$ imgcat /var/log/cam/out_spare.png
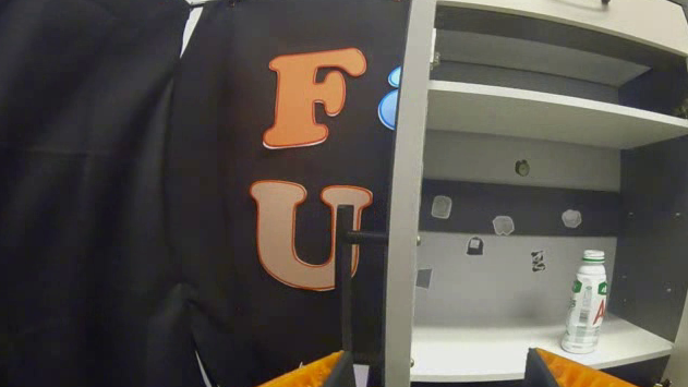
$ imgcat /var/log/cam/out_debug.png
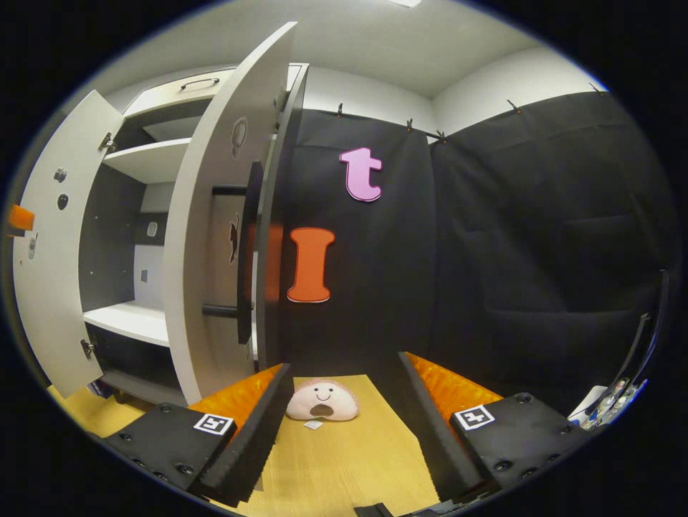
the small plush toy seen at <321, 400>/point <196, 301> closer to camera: point <196, 301>
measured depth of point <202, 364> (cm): 14
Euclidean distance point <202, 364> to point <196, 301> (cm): 6
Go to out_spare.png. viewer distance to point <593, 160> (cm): 62
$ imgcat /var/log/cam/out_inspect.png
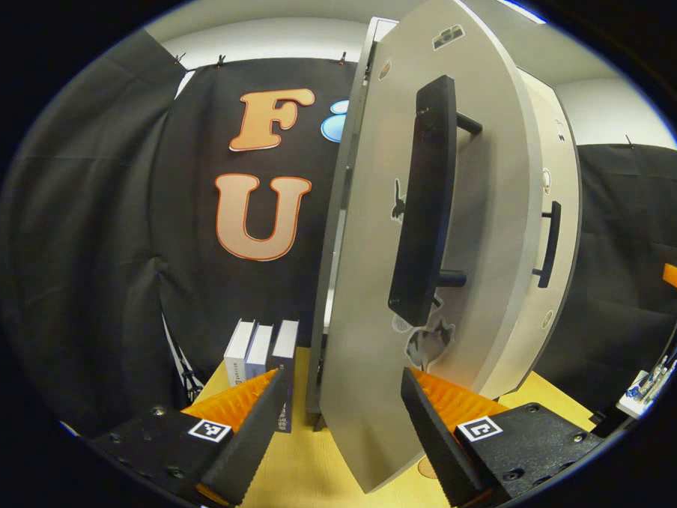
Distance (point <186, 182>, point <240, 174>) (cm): 21
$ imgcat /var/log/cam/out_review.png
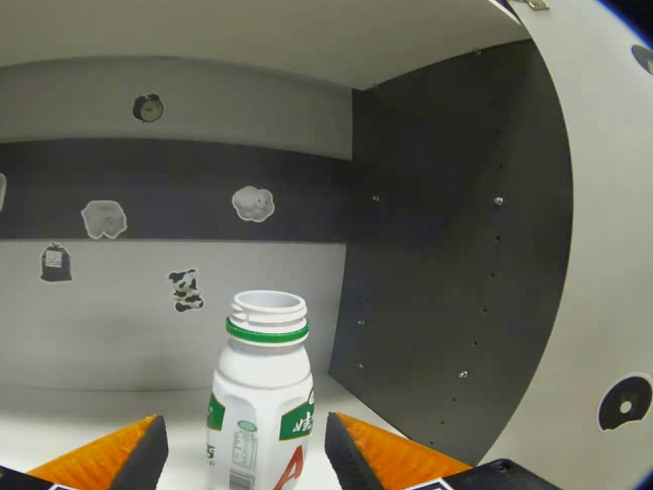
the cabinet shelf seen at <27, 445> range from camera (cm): 14
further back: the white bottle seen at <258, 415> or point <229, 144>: point <229, 144>
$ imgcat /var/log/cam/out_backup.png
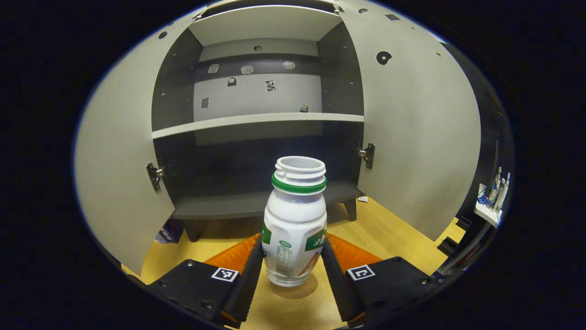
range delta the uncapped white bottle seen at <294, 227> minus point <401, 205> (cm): -12
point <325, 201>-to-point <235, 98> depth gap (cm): 14
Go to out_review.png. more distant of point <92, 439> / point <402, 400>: point <402, 400>
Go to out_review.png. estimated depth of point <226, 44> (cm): 26
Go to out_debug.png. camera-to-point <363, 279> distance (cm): 95
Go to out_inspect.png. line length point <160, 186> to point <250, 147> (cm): 36
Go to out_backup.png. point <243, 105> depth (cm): 47
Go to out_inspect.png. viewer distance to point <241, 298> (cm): 76
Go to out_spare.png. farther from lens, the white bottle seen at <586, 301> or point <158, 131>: point <158, 131>
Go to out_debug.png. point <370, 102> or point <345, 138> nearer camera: point <345, 138>
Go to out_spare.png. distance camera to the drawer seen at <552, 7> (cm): 38
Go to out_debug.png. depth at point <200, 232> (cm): 15
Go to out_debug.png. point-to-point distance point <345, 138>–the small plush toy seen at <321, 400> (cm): 120
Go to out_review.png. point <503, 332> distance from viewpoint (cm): 21
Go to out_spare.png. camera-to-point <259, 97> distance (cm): 91
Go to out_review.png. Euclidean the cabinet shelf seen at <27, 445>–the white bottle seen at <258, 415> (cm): 26
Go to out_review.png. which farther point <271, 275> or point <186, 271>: point <271, 275>
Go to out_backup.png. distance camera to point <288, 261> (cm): 10
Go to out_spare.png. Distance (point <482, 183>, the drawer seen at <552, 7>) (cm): 42
